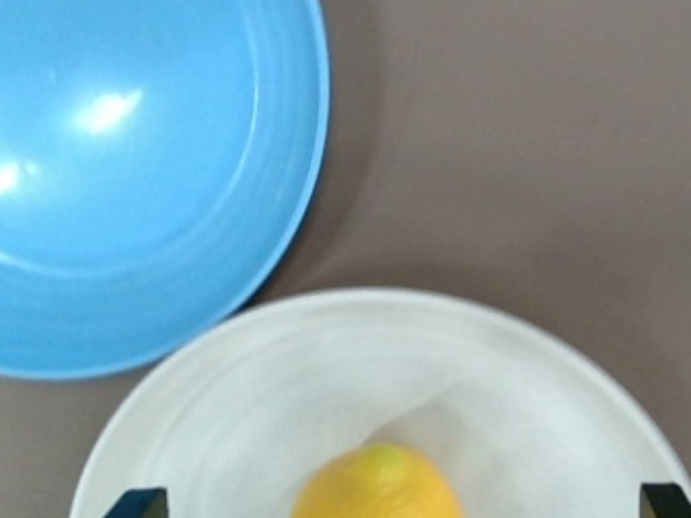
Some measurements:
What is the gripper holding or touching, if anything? Nothing that can be seen
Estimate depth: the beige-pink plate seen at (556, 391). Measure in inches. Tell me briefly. Depth: 10.5 inches.
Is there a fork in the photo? No, there is no fork in view.
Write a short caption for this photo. Yellow fruit on a white plate beside a blue plate
